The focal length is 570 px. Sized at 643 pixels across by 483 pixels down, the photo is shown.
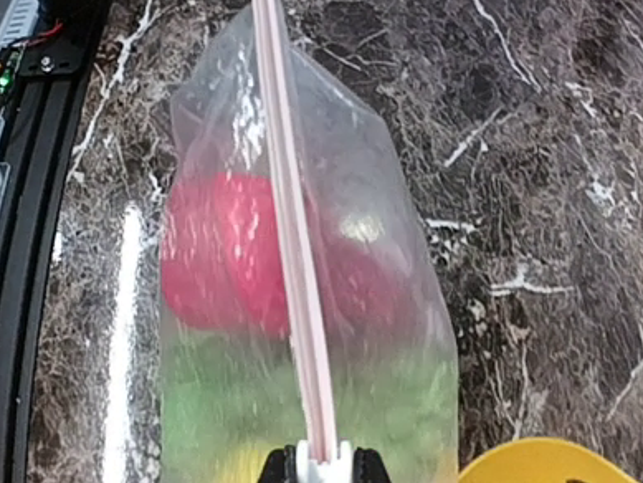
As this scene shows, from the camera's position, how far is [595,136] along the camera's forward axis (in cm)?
47.2

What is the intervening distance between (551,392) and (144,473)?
11.53 inches

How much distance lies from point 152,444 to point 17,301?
0.515 feet

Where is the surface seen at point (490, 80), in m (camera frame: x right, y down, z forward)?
(0.157, -0.148, 0.495)

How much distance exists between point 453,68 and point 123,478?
441mm

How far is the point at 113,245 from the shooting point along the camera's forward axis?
42.5cm

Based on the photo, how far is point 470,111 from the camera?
1.574 ft

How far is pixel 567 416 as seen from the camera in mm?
376

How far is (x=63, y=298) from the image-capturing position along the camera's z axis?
0.41 m

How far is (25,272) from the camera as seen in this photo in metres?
0.41

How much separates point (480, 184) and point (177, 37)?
1.036 feet

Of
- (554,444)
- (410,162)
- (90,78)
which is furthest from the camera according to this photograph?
(90,78)

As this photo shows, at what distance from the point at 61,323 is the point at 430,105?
35.6cm

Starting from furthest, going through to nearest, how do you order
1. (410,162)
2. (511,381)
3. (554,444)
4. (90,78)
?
(90,78), (410,162), (511,381), (554,444)

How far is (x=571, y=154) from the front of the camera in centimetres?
46.4

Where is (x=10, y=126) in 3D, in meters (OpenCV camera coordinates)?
(-0.293, -0.102, 0.470)

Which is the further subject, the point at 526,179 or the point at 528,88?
the point at 528,88

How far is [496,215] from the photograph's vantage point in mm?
440

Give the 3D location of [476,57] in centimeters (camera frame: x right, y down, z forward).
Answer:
(14.9, -17.4, 50.8)

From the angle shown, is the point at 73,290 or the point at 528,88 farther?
the point at 528,88

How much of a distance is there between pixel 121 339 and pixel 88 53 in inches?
11.37

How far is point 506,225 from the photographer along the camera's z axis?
43.7 centimetres

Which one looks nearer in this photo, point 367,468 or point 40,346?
point 367,468
